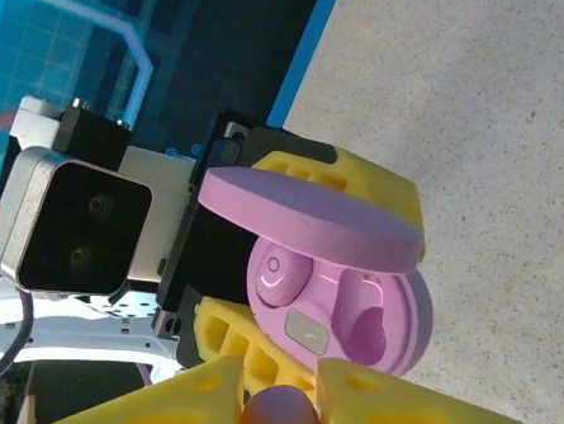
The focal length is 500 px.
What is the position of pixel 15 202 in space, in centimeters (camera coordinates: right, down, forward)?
(-8.0, -0.3, 14.8)

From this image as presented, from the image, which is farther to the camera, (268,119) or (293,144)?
(268,119)

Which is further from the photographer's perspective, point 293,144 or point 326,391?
point 293,144

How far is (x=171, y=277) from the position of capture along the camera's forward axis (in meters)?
0.185

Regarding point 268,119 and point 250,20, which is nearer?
point 250,20

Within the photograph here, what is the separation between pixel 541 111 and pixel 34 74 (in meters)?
0.625

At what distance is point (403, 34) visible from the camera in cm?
57.4

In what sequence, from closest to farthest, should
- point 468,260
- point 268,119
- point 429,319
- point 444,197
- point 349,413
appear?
point 349,413 < point 429,319 < point 468,260 < point 444,197 < point 268,119

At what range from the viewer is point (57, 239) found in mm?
150

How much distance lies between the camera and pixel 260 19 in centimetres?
76.5

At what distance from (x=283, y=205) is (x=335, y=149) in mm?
55

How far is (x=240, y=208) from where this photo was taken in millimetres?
112

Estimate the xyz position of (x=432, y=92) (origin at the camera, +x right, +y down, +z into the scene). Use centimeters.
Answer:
(15.7, -12.5, 51.6)

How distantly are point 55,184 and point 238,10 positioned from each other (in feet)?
2.203

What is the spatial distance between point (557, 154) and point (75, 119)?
0.366m

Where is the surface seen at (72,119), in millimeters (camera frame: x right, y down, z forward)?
(-68, -30, 159)

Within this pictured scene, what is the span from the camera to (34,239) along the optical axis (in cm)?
14.4

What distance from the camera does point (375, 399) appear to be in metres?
0.073

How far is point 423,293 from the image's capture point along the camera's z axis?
126 mm

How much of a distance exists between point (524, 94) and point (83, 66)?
22.42 inches

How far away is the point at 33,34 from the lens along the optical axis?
651mm

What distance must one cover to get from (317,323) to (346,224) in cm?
4.6

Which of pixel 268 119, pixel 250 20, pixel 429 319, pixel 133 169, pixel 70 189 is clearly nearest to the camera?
pixel 429 319
